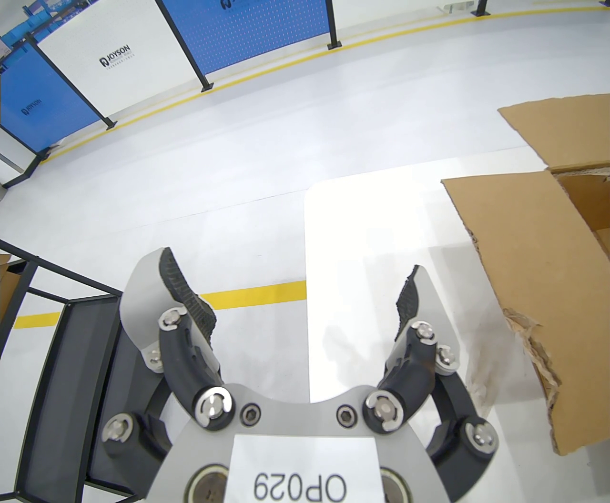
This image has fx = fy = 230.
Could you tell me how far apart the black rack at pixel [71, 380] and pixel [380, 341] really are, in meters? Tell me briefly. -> That's roughly 1.08m.
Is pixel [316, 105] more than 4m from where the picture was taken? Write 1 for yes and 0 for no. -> 0
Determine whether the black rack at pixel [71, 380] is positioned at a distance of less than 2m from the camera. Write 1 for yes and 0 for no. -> 1
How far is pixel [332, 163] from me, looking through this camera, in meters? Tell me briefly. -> It's roughly 1.42m from the lens.
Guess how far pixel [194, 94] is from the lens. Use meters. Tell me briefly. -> Roughly 2.36m from the viewpoint.
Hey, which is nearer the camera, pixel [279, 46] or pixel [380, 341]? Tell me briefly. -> It's pixel [380, 341].
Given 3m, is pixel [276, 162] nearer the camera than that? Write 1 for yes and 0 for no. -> 1
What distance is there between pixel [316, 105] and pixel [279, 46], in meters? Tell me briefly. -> 1.02m
